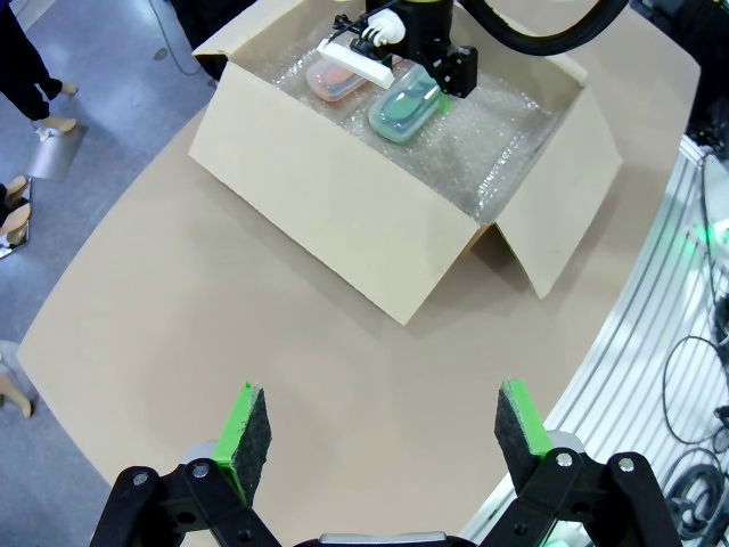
* **the point at (288, 402) ↔ the point at (584, 279) distance (centimetres):** 38.3
* **the point at (158, 427) ↔ the point at (459, 449) distance (centimetres):** 34.5
* **the point at (529, 372) ↔ the point at (76, 402) distance (centimetres):** 56.0
* **the point at (288, 402) camera distance (centimetres):** 43.2
* **the point at (529, 372) depth from viewpoint (centimetres):** 44.0
* **the point at (584, 279) camera range (centimetres):** 46.5
* **closer to viewer the point at (133, 524) vs the point at (459, 449):** point at (133, 524)
